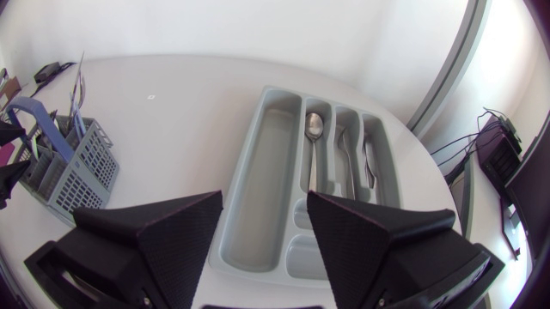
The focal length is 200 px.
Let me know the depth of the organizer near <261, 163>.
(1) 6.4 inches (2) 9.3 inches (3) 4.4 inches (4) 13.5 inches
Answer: (4) 13.5 inches
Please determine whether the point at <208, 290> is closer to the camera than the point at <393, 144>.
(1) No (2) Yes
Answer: (2) Yes
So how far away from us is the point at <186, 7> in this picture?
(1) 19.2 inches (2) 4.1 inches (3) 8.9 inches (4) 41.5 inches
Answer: (1) 19.2 inches
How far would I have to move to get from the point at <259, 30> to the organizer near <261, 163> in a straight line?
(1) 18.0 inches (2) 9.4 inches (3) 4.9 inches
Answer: (1) 18.0 inches
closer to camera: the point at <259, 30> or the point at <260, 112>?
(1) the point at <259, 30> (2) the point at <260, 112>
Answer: (2) the point at <260, 112>
